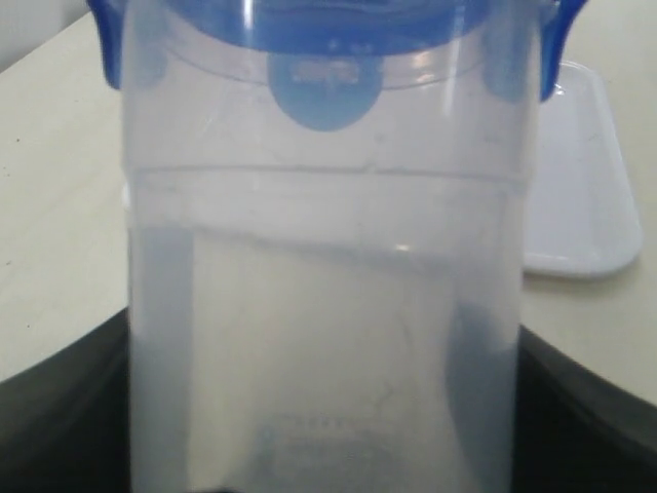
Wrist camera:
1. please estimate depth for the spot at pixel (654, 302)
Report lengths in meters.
roughly 0.208 metres
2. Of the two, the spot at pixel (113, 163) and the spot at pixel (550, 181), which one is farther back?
the spot at pixel (113, 163)
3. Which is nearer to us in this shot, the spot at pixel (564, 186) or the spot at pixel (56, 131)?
the spot at pixel (564, 186)
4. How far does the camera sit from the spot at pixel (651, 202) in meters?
roughly 0.249 metres
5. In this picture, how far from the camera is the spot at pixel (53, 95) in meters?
roughly 0.403 metres
